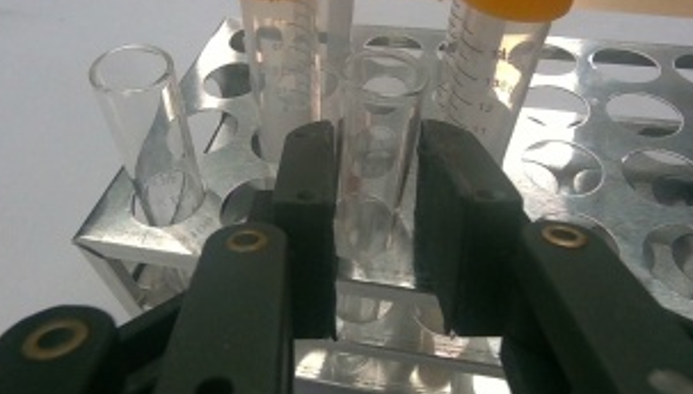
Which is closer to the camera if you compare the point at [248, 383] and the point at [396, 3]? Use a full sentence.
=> The point at [248, 383] and the point at [396, 3] differ in depth, and the closer of them is the point at [248, 383].
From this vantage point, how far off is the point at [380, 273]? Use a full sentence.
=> The estimated depth of the point at [380, 273] from the camera is 3.7in.
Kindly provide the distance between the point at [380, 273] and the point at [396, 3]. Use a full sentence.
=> The actual distance between the point at [380, 273] and the point at [396, 3] is close to 10.6in.
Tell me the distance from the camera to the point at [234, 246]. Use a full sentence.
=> Measured from the camera, the point at [234, 246] is 2.8in away.
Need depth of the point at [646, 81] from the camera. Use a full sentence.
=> From the lens, the point at [646, 81] is about 5.6in away.
